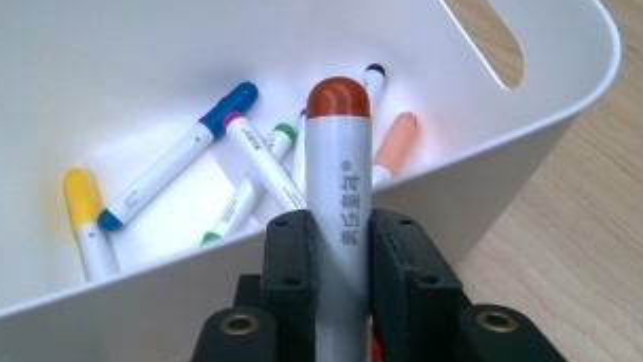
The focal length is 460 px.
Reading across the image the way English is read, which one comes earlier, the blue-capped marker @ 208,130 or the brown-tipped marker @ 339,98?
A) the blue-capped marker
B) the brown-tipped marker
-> A
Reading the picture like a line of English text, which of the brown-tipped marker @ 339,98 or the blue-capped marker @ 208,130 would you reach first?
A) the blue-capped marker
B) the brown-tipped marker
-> A
